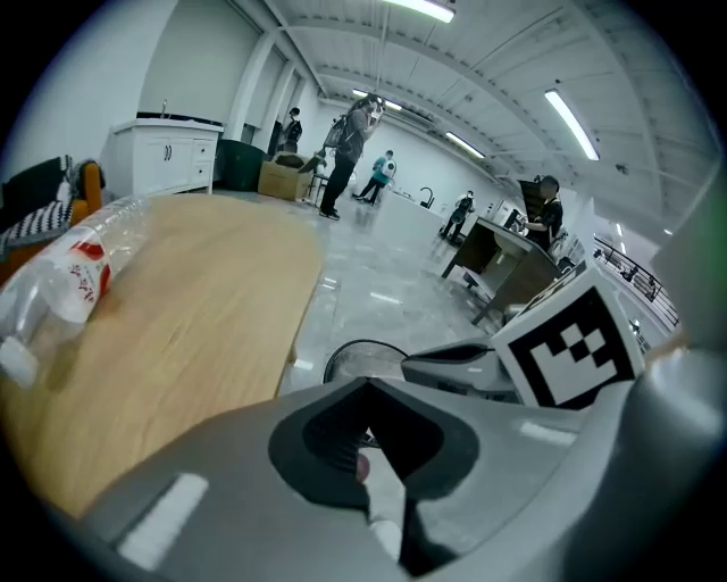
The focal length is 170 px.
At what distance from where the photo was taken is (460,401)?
0.071 m

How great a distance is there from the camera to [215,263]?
0.153m

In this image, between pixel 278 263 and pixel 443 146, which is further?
pixel 443 146

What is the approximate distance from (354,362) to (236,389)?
0.589 m

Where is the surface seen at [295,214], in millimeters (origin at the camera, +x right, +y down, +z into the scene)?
(-790, -904, 1769)

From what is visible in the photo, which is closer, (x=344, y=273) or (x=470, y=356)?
(x=470, y=356)

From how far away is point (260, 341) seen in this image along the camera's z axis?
4.49 inches

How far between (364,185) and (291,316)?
5.482m

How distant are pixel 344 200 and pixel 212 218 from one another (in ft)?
12.994

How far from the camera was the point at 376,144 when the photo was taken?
12.732 ft

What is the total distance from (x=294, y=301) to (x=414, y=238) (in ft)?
6.663

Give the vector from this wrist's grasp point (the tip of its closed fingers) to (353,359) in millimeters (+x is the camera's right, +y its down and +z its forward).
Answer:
(-54, 203, 532)

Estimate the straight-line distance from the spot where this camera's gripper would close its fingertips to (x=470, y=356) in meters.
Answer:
0.106

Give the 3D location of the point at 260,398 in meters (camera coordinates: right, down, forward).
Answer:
(-0.064, 0.063, 0.085)

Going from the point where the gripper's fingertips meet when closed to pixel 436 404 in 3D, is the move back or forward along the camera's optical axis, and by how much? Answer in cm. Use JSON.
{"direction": "back", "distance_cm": 3.8}

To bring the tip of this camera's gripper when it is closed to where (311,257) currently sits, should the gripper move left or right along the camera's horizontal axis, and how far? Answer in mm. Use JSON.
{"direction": "left", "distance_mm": 84}

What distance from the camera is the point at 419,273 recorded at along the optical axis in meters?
1.621

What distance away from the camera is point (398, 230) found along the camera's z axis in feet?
6.261

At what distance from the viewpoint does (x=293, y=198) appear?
213.6 cm

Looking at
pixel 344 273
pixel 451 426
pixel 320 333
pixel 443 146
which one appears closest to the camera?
pixel 451 426

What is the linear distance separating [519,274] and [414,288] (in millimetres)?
792

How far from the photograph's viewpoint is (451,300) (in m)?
1.418

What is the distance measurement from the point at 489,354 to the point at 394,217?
1.952m

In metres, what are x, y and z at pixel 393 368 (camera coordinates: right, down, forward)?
(0.115, 0.309, 0.672)

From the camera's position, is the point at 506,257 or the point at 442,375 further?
the point at 506,257

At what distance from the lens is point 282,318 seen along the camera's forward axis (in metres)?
0.138

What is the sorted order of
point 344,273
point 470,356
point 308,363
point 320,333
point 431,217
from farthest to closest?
1. point 431,217
2. point 344,273
3. point 320,333
4. point 308,363
5. point 470,356
